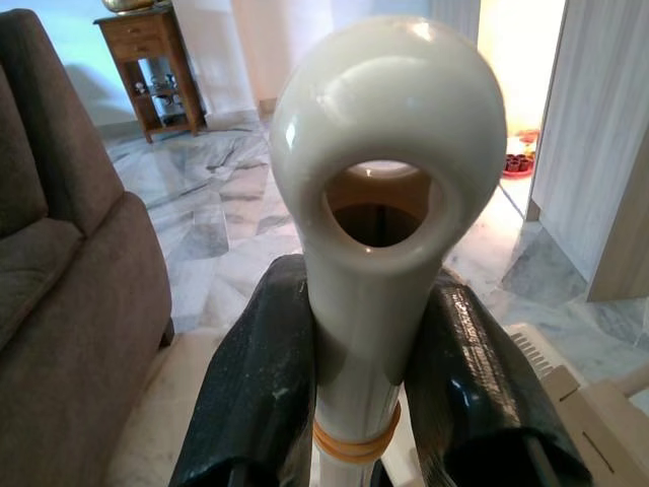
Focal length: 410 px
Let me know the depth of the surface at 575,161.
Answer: 1.008 m
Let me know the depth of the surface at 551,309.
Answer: 1.016 m
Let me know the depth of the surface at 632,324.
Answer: 0.948 m
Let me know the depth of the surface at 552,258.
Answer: 1.161 m
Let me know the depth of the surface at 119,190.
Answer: 0.885 m
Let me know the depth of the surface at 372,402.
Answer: 0.087 m
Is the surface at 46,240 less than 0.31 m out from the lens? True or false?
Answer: false
